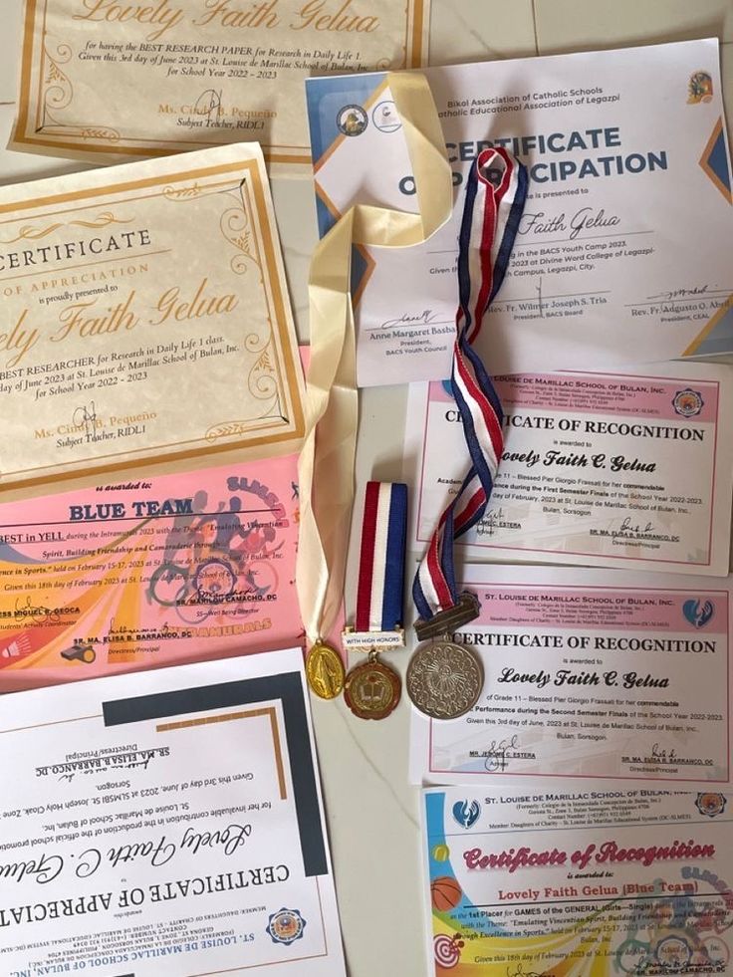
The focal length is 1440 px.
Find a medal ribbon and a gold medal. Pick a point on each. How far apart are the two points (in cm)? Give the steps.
Medal ribbon: pixel (340, 355), depth ≈ 98.2 cm
Gold medal: pixel (372, 689), depth ≈ 98.1 cm
Offset in the image plane ≈ 22.9 cm
Depth offset = 98.2 − 98.1 = 0.1 cm
Distance = √(offset in the image plane² + depth offset²) = √(22.9² + 0.1²) = 22.9 cm
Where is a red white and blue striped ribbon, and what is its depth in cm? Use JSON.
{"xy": [468, 370], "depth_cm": 96.9}
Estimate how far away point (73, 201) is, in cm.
99.3
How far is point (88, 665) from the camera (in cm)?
98.9
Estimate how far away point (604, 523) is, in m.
0.988
